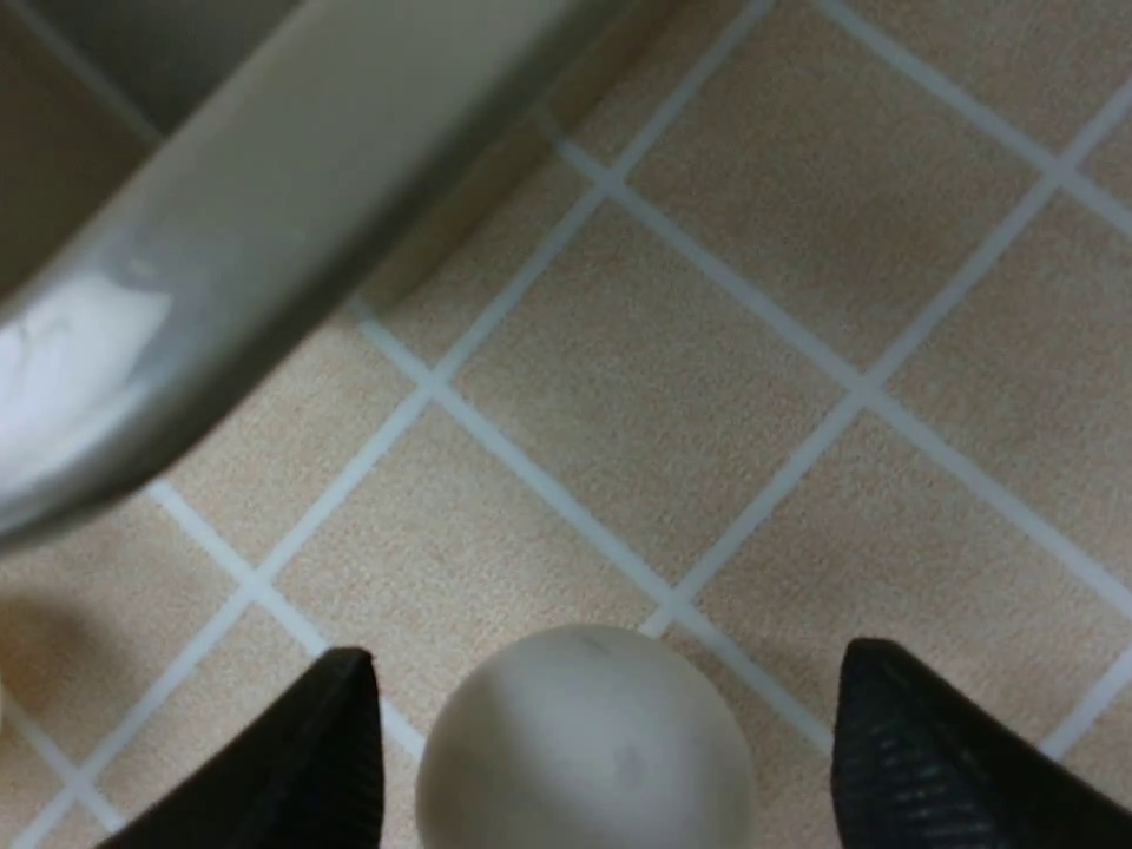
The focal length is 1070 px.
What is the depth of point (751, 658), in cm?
14.5
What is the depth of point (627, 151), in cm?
15.5
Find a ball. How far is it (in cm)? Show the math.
Location: (585, 747)
Opposite edges: (429, 736), (743, 736)
Apparent span = 743 - 429 = 314 px
True span ≈ 3.5 cm
Depth = focal length × true span / apparent span = 1070 × 3.5 / 314 = 11.9 cm
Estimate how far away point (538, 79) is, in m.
0.066
